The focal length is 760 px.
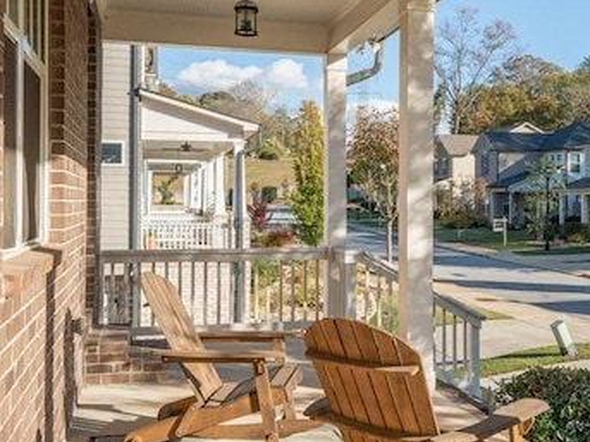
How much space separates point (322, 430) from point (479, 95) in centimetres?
2390

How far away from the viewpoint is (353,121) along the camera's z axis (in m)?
19.6

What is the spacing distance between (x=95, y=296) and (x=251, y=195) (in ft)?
59.6

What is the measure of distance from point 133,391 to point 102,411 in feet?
1.75

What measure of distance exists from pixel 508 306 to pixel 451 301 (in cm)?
850

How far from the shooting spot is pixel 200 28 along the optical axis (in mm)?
6873

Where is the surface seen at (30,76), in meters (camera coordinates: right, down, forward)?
(-1.08, -0.60, 3.27)

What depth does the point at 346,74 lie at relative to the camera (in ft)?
23.2

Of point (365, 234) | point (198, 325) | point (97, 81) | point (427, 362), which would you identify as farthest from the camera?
point (365, 234)

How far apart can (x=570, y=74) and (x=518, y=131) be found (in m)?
3.22

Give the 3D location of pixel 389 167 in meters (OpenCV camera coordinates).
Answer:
(2.36, -1.33, 18.76)

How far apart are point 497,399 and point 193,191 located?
2243cm

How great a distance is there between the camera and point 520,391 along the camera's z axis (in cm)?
449

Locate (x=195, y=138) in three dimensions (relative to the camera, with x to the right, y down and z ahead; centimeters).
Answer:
(-147, -124, 1157)

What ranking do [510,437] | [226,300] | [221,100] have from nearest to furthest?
[510,437] < [226,300] < [221,100]

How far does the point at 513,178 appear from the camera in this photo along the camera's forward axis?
96.1 feet

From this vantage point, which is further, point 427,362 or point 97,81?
point 97,81

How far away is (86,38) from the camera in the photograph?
5249 mm

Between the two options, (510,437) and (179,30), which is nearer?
(510,437)

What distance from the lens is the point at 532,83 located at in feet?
92.6

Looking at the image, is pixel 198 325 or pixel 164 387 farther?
pixel 198 325

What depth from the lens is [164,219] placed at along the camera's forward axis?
585 inches

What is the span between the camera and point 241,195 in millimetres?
12918
